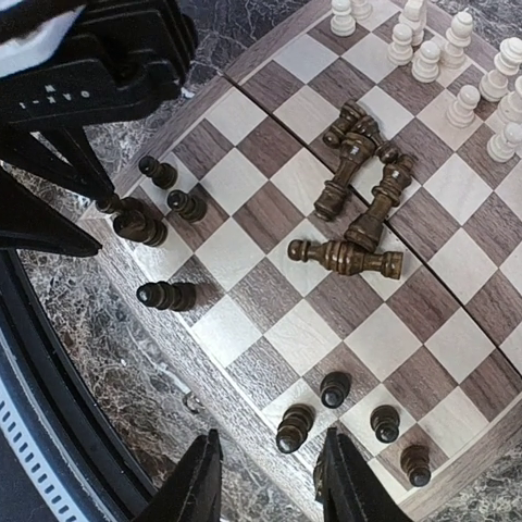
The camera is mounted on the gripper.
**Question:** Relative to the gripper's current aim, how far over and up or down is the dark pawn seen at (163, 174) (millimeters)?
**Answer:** 64 to the left and 43 up

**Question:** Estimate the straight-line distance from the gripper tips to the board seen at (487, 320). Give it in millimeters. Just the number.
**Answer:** 140

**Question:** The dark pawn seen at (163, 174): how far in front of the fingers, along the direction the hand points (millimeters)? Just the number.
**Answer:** 149

